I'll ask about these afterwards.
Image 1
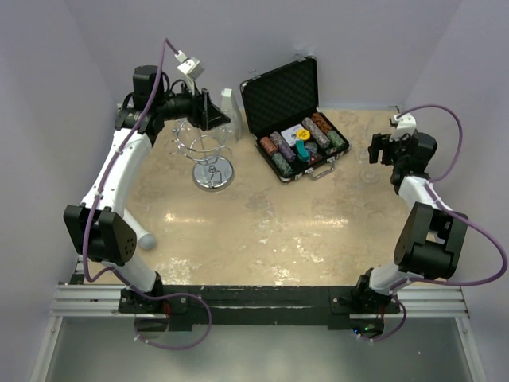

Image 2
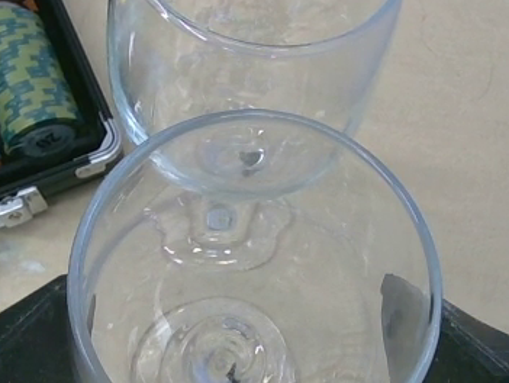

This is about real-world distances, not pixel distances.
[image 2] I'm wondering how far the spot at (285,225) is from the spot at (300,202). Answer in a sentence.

The spot at (300,202) and the spot at (285,225) sit about 0.9 cm from each other.

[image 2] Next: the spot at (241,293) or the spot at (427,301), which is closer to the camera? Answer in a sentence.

Comparing how far the spot at (241,293) and the spot at (427,301) are from the camera, the nearer is the spot at (427,301).

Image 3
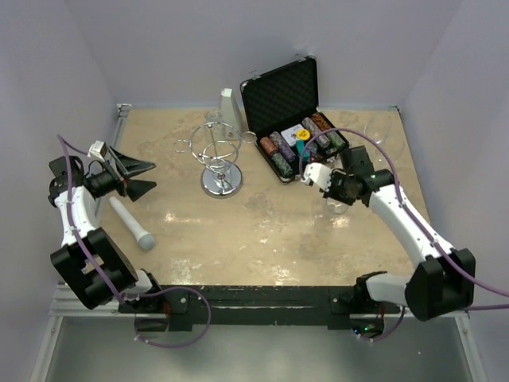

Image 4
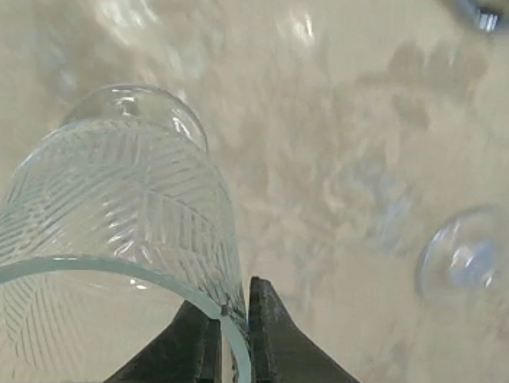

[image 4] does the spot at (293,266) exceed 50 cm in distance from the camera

no

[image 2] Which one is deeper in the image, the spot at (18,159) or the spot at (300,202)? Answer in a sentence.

Between the spot at (300,202) and the spot at (18,159), the object deeper in the scene is the spot at (18,159).

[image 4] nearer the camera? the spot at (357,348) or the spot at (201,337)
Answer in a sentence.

The spot at (357,348) and the spot at (201,337) differ in depth, and the closer of them is the spot at (201,337).

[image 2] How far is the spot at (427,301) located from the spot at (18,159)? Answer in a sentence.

From the spot at (427,301) to the spot at (18,159) it is 21.7 cm.

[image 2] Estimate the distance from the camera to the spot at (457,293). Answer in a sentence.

In camera coordinates, the spot at (457,293) has a depth of 30.2 cm.

